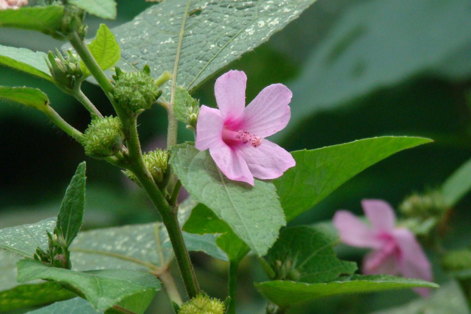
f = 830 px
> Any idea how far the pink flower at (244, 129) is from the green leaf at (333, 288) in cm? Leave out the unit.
4.2
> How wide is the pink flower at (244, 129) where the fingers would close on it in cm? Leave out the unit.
2.6
